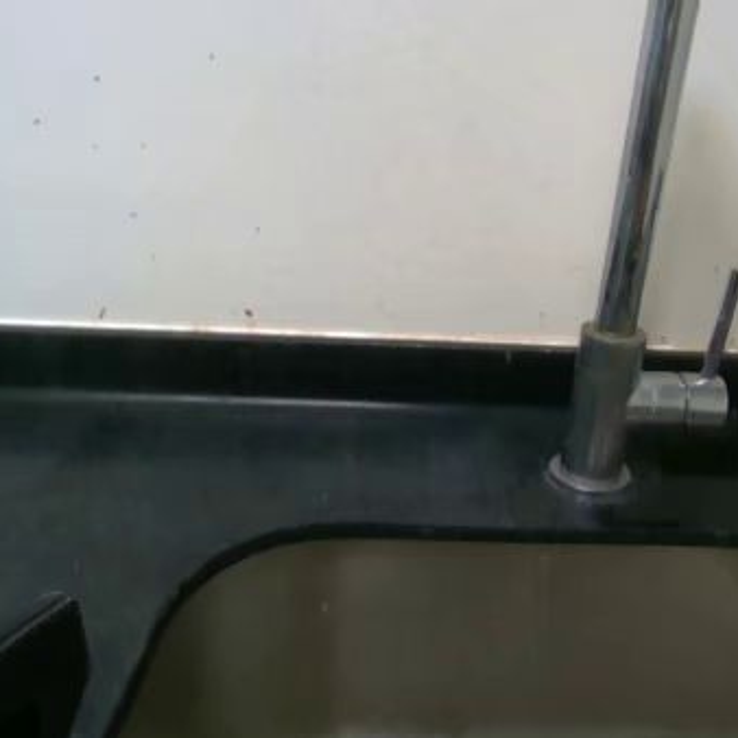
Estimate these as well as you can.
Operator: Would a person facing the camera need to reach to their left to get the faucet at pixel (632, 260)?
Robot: yes
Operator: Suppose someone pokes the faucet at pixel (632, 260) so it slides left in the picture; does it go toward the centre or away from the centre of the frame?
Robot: toward the centre
